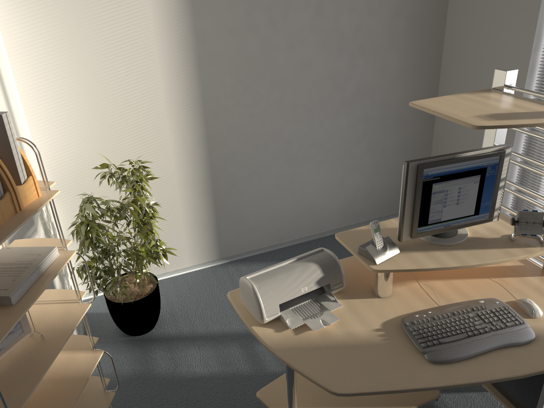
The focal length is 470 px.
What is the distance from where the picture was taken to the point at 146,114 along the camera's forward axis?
2998mm

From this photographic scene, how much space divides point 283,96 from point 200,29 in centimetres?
74

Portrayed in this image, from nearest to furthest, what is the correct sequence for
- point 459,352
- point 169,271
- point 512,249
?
point 459,352, point 512,249, point 169,271

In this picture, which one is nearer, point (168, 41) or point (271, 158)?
point (168, 41)

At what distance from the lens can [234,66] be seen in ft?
10.1

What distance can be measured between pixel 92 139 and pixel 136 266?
2.77 feet

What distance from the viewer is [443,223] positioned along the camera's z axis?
2.09m

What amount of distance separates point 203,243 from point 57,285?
124cm

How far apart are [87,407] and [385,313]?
1.33 m

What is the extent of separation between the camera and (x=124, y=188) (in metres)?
3.14

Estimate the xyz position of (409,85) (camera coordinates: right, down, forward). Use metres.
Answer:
(1.07, -0.92, 3.68)

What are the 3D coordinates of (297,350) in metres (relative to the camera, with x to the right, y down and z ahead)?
(0.10, 0.56, 1.80)

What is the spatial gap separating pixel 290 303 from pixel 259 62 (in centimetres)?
179

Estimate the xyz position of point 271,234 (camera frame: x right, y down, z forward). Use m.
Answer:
(0.00, 0.24, 3.75)

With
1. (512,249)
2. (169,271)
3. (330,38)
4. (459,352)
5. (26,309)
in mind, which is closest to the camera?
(26,309)

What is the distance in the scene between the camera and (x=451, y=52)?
360 centimetres

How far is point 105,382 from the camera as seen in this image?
2103mm

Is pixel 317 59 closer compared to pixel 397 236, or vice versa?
pixel 397 236

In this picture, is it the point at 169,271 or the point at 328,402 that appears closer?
the point at 328,402

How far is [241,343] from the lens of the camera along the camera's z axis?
287 centimetres

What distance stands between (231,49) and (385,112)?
1358 mm

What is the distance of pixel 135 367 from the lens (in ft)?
8.98

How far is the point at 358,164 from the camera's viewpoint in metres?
3.81
